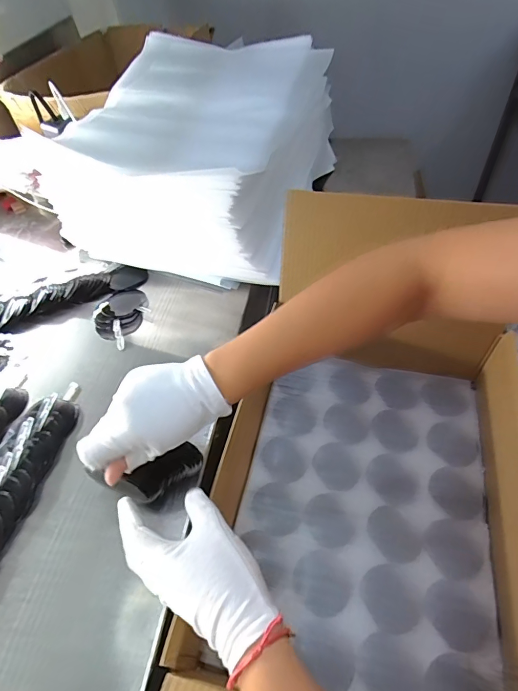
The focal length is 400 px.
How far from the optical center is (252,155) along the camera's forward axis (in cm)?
52.5

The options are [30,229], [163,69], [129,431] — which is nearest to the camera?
[129,431]

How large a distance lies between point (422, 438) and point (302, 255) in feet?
0.98

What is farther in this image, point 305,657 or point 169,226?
point 169,226

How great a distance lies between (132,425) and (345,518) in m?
0.31

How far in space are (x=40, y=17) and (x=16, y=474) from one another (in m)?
1.32

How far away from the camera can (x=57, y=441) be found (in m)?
0.45

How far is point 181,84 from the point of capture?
65.1 centimetres

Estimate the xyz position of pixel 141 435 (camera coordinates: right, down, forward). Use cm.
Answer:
(-9.4, 7.2, 32.4)

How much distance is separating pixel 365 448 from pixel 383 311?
27.7 centimetres

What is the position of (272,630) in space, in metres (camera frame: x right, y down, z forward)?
(0.009, 0.177, 0.250)

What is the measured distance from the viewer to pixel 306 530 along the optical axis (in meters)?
0.48

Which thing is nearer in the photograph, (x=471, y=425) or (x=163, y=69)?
(x=471, y=425)

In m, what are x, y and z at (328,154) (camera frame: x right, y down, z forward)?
(0.183, -0.501, 1.047)

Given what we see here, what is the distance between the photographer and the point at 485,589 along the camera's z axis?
429mm

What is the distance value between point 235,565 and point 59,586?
19.3cm

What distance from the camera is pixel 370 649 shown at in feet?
1.35

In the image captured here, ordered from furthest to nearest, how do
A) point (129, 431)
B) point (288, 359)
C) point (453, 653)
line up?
point (453, 653) → point (288, 359) → point (129, 431)

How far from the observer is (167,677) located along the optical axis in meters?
0.31

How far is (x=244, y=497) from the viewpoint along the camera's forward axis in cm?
51.0

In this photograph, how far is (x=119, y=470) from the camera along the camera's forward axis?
33.7cm

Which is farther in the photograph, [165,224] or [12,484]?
[165,224]

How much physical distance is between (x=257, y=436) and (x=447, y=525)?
0.26 metres
